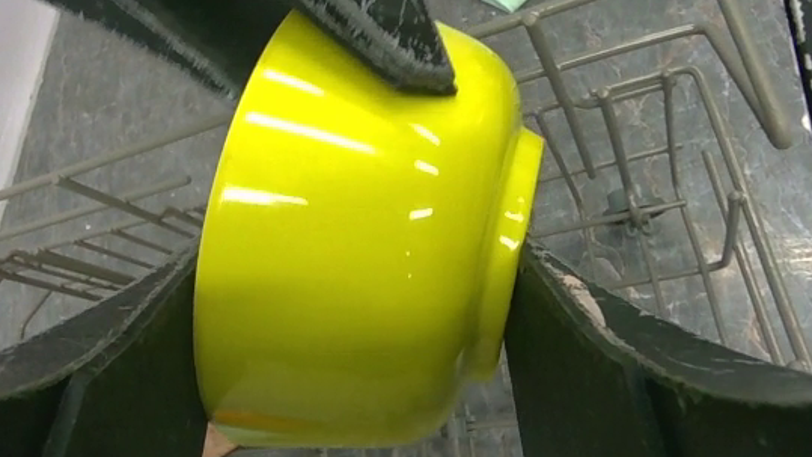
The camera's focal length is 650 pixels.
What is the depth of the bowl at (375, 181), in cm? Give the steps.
Real size ≈ 5.8 cm
Edges: (208, 209), (515, 268)
Size in pixels = sqrt((515 - 208)^2 + (268 - 209)^2) = 313 px
Depth = focal length * real size / size in pixels = 650 * 5.8 / 313 = 12.0 cm
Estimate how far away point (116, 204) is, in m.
0.322
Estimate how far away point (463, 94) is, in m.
0.123
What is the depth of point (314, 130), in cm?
11.4
